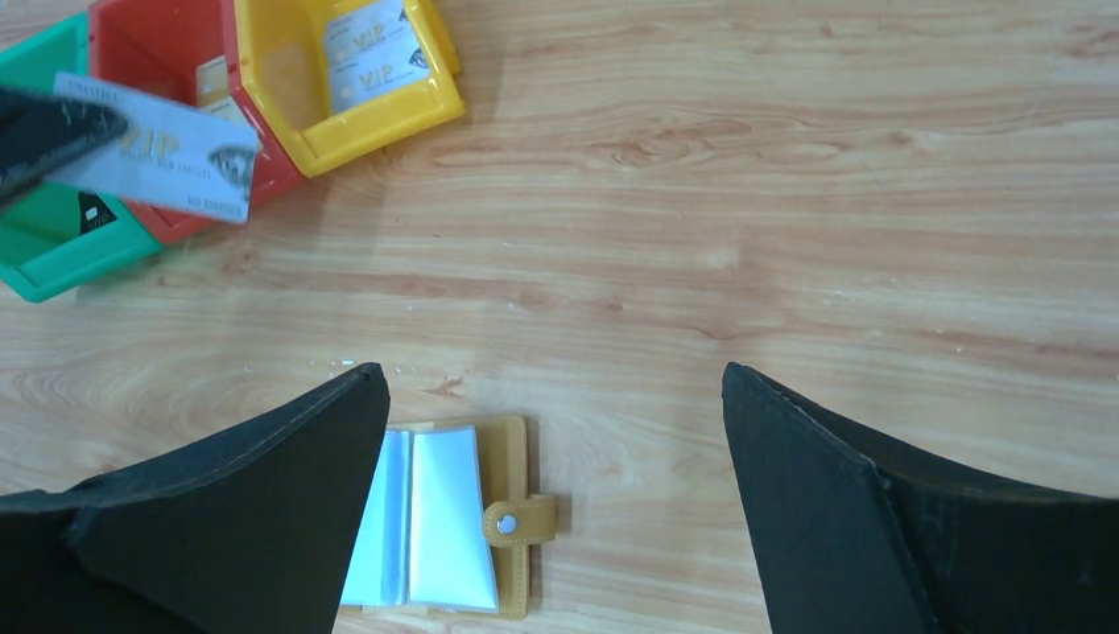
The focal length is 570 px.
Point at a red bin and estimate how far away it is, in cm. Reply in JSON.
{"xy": [157, 38], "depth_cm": 43.5}
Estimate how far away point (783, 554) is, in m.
0.109
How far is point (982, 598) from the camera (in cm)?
6.0
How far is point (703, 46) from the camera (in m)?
0.358
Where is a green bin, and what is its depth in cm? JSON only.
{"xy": [52, 258], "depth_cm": 40.0}
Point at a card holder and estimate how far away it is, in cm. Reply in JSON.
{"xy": [515, 525], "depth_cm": 27.8}
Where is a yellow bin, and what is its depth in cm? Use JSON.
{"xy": [285, 62], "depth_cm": 38.4}
